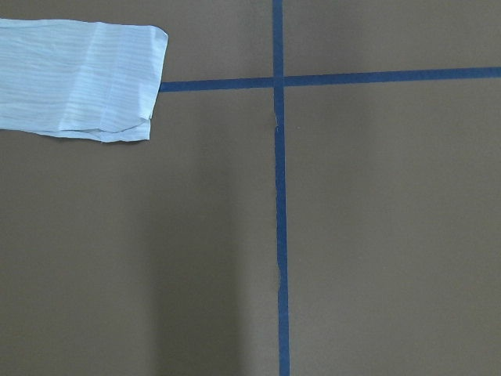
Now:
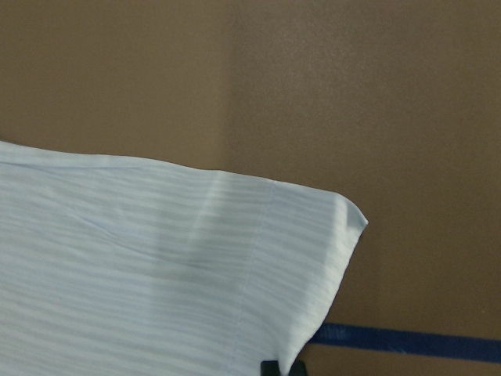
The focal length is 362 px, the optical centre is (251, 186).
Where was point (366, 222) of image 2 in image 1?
[165, 39]
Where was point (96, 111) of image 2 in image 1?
out of view
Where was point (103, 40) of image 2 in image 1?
out of view
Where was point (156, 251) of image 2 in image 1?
[72, 62]
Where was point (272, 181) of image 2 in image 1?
[124, 25]
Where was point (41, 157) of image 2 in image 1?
[13, 23]
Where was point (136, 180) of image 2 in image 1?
[61, 30]
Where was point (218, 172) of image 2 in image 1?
[98, 23]
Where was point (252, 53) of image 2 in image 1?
out of view
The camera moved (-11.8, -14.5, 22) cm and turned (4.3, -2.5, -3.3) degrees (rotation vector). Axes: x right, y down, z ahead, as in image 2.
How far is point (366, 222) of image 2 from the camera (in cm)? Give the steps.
Match in image 1: (165, 39)
Lens distortion: small
Without the rotation = (165, 39) rotated by (-4.3, 2.5, 3.3) degrees = (191, 67)
Parallax in x = 191 - 366 = -175 px
Pixels from centre = 191 - 251 = -60 px
Depth = (focal length * move right - pixels from centre * move ahead) / parallax = (362 * (-11.8) - (-60) * 22) / (-175) = (-4271.6 - (-1320)) / (-175) = -2951.6 / (-175) = 16.9 cm
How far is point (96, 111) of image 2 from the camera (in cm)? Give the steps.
Match in image 1: out of view, so can't triangulate
Depth: about 19.2 cm
